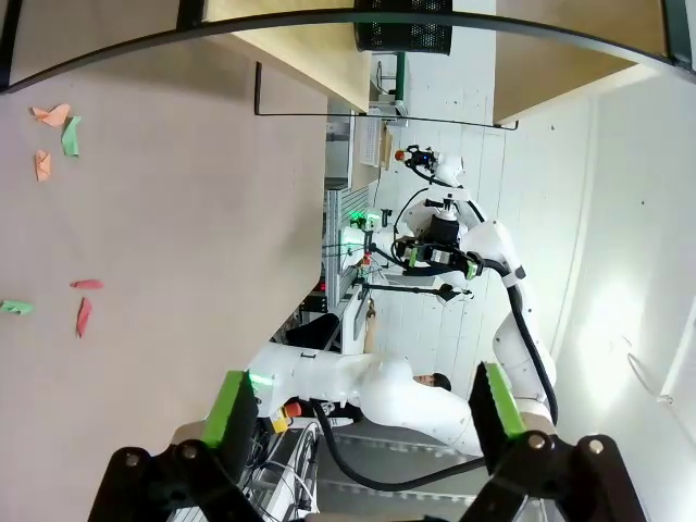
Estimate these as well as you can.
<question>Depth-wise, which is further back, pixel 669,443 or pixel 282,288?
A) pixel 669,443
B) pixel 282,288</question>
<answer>A)</answer>
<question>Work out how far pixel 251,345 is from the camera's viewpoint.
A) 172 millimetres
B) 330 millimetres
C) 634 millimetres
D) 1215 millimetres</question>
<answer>C)</answer>
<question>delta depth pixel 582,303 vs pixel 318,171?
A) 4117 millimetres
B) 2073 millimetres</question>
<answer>B)</answer>
